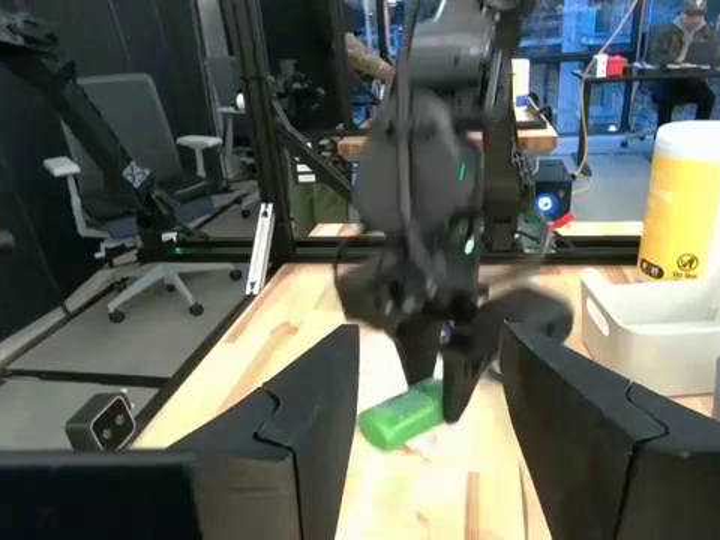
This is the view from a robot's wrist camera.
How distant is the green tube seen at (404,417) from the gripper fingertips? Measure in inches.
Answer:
Looks like 10.2 inches.
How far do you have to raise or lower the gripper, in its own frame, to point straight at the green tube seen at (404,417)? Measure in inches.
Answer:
The gripper should go 6.7 inches down.
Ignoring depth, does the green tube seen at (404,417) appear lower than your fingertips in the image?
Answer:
Yes.
